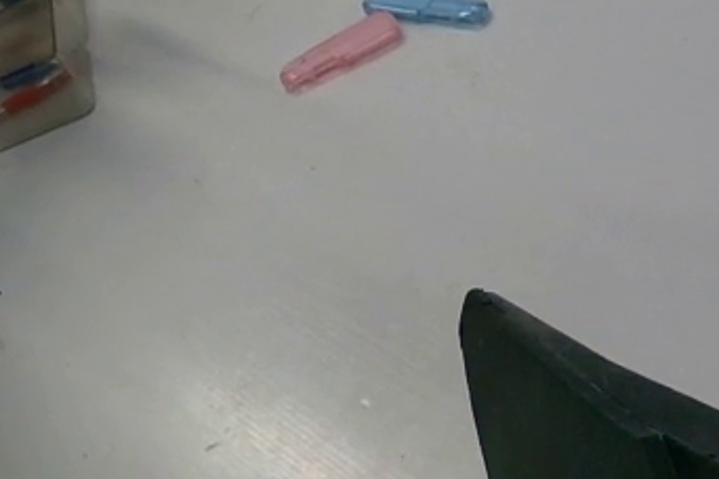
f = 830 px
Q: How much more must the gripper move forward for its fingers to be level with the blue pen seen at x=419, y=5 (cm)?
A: 36.9
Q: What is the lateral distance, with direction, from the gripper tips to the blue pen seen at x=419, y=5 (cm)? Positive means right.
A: +11.2
